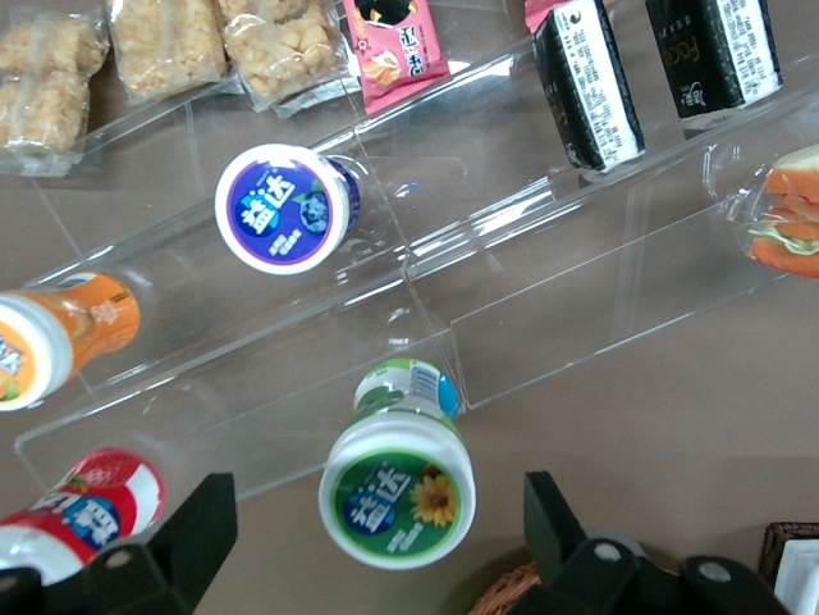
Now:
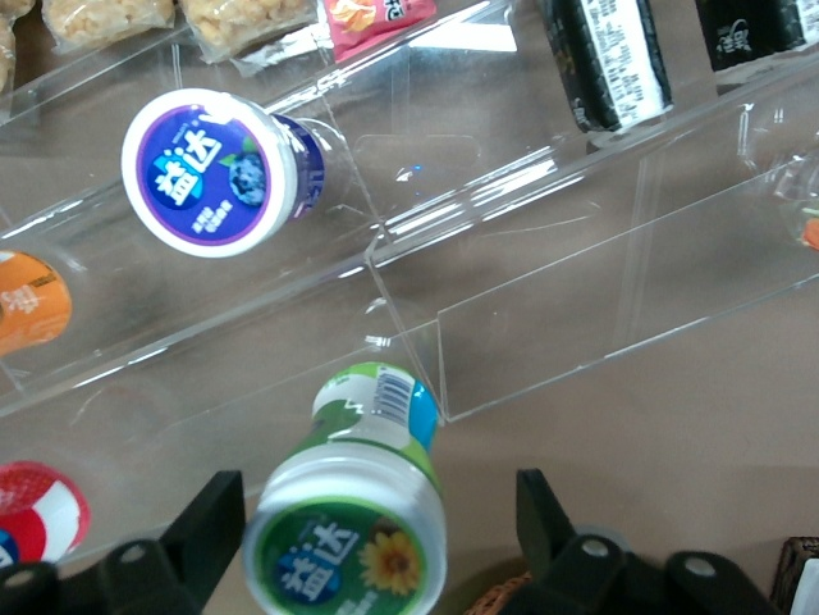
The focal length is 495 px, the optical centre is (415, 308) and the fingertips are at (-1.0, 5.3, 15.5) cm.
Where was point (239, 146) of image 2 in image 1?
[309, 187]
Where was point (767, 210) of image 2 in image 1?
[725, 231]
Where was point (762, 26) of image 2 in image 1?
[712, 88]
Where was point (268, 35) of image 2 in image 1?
[307, 87]
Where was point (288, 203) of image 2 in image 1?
[343, 230]
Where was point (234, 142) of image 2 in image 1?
[305, 184]
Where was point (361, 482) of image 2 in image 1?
[412, 437]
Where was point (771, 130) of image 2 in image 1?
[725, 167]
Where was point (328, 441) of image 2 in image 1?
[380, 413]
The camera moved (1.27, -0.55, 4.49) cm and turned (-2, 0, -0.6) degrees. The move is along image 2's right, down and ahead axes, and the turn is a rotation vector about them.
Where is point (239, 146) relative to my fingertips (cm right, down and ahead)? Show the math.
In image 1: (309, 187)
Lens distortion: small
Without the rotation = (309, 187) rotated by (2, 0, 0.6) degrees = (309, 167)
Parallax in x = 309 − 239 = 70 px
Pixels from centre = 309 − 415 = -106 px
Depth = (focal length × move right − pixels from centre × move ahead) ÷ parallax = (495 × 1.27 − (-106) × 4.49) ÷ 70 = (628.65 − (-475.94)) ÷ 70 = 1104.59 ÷ 70 = 15.8 cm
Right of the camera = (x − centre x) × depth ÷ focal length = (239 − 415) × 15.8 ÷ 495 = -5.6 cm
Down from the camera = (y − centre y) × depth ÷ focal length = (146 − 308) × 15.8 ÷ 495 = -5.2 cm
From the fingertips = (right, down, depth) − fingertips = (-5.6, -5.2, 15.8) − (-1.0, 5.3, 15.5) = (-4.6, -10.5, 0.3) cm
Between the fingers? no
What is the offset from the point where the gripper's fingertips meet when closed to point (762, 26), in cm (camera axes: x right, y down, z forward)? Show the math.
In image 1: (712, 88)
Lens distortion: small
Without the rotation = (712, 88) rotated by (2, 0, 0.6) degrees = (719, 70)
Parallax in y = 70 − 26 = 44 px
Pixels from centre = 70 − 308 = -238 px
Depth = (focal length × move down − pixels from centre × move ahead) ÷ parallax = (495 × (-0.55) − (-238) × 4.49) ÷ 44 = (-272.25 − (-1068.62)) ÷ 44 = 796.37 ÷ 44 = 18.1 cm
Right of the camera = (x − centre x) × depth ÷ focal length = (762 − 415) × 18.1 ÷ 495 = 12.7 cm
Down from the camera = (y − centre y) × depth ÷ focal length = (26 − 308) × 18.1 ÷ 495 = -10.3 cm
From the fingertips = (right, down, depth) − fingertips = (12.7, -10.3, 18.1) − (-1.0, 5.3, 15.5) = (13.7, -15.6, 2.6) cm
Between the fingers? no
